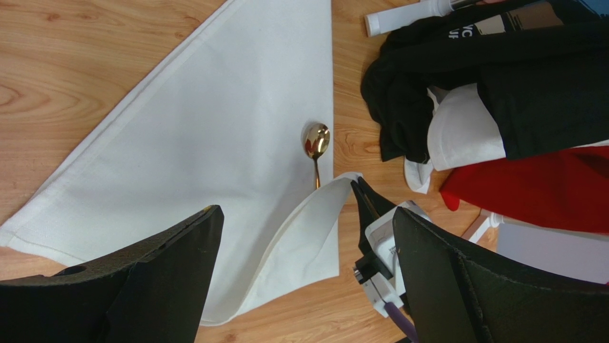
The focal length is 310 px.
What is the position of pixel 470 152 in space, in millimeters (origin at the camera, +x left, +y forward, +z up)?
(-213, 405, 29)

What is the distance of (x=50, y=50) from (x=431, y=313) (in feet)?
1.053

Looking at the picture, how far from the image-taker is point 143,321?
0.079m

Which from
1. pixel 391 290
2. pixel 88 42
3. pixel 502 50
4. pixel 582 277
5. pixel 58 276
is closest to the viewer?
pixel 58 276

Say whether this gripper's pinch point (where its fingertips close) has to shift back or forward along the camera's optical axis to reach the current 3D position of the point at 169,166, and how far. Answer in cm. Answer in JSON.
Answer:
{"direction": "forward", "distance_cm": 15.8}

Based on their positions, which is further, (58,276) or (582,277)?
(582,277)

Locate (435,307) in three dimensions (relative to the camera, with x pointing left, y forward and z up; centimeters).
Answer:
(-4.1, 10.0, -4.3)

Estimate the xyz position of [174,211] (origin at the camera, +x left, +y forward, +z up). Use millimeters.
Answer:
(137, 314, -37)

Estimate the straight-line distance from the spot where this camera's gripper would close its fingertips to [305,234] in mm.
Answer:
253

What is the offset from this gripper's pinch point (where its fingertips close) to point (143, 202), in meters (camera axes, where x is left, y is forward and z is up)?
(0.158, 0.147, -0.008)

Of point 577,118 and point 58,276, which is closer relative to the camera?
point 58,276

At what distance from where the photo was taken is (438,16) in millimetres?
499

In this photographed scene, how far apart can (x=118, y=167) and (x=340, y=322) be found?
387 mm

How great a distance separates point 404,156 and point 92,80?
450mm

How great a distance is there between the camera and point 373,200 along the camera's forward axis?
1.030 feet

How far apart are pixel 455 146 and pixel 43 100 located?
0.443 metres

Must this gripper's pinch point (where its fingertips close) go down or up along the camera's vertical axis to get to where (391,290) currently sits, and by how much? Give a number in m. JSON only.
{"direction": "down", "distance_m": 0.054}

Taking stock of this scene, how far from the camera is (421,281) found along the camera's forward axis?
111 mm

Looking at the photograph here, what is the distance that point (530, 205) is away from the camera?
509mm

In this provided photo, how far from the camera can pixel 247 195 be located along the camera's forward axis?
0.363 meters

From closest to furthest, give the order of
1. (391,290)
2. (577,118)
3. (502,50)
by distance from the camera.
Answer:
1. (391,290)
2. (577,118)
3. (502,50)

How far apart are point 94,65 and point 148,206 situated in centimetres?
13.4

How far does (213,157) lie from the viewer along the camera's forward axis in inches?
13.14

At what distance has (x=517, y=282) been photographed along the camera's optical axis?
0.063 m

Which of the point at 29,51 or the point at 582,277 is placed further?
the point at 582,277

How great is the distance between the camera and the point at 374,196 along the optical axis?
0.317 m

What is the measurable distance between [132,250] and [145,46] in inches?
10.26
